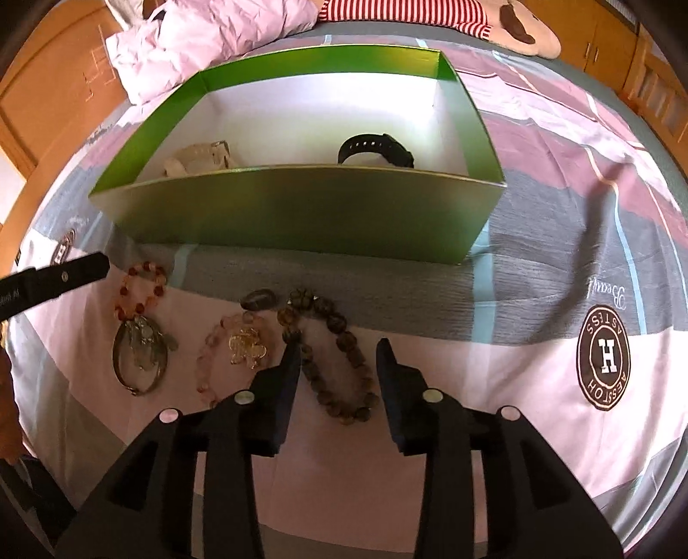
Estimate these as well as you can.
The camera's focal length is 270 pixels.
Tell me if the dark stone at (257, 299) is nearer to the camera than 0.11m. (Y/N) N
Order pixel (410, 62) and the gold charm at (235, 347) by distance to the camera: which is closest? the gold charm at (235, 347)
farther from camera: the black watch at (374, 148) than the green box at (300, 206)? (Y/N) Y
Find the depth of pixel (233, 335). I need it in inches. 5.9in
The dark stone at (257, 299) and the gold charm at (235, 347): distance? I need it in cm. 3.2cm
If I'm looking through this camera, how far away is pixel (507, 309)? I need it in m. 0.138m
